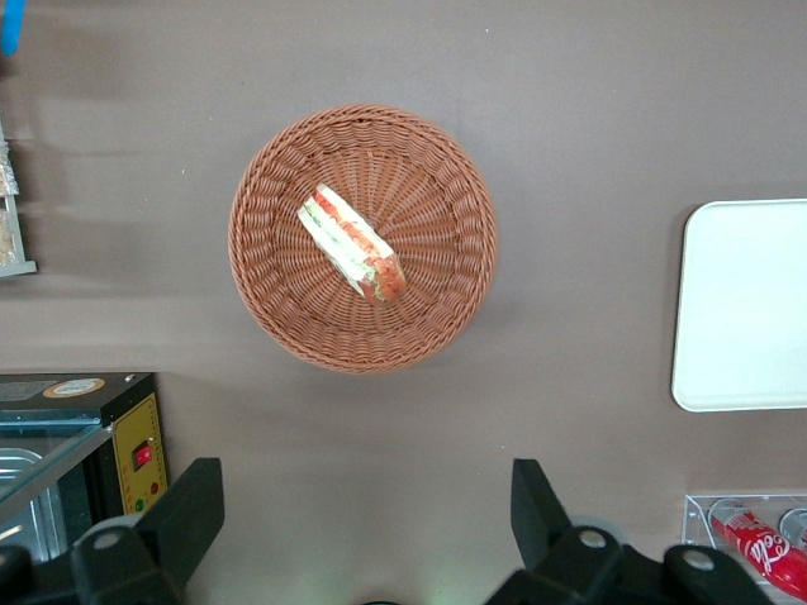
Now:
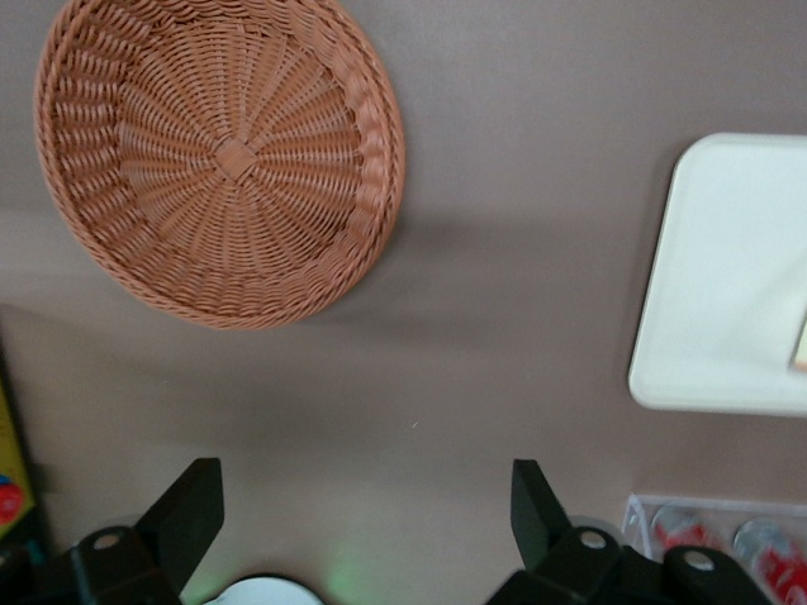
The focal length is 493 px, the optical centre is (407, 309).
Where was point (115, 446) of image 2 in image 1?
[248, 489]
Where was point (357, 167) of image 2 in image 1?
[455, 244]
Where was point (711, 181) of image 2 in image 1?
[713, 235]
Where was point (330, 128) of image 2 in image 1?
[435, 217]
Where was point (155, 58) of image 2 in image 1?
[306, 178]
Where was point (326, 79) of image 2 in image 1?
[431, 183]
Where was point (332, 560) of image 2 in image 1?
[434, 582]
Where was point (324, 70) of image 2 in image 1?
[430, 177]
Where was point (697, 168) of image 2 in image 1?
[702, 226]
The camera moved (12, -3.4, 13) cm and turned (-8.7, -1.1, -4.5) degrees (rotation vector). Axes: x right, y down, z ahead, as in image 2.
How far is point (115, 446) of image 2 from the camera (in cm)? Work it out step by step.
Match in image 1: (248, 489)
Lens distortion: small
Without the rotation = (248, 489) rotated by (8.7, 1.1, 4.5) degrees = (254, 395)
Disparity in x = 254 − 115 = 139 px
Pixels from centre = 254 − 407 = -153 px
Depth = (focal length × move right − pixels from centre × move ahead) / disparity = (493 × 12 − (-153) × 13) / 139 = (5916 − (-1989)) / 139 = 7905 / 139 = 56.9 cm
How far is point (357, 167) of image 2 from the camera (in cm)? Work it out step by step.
Match in image 1: (455, 244)
Lens distortion: small
Without the rotation = (455, 244) rotated by (8.7, 1.1, 4.5) degrees = (474, 170)
Disparity in x = 474 − 357 = 117 px
Pixels from centre = 474 − 407 = 67 px
Depth = (focal length × move right − pixels from centre × move ahead) / disparity = (493 × 12 − 67 × 13) / 117 = (5916 − 871) / 117 = 5045 / 117 = 43.1 cm
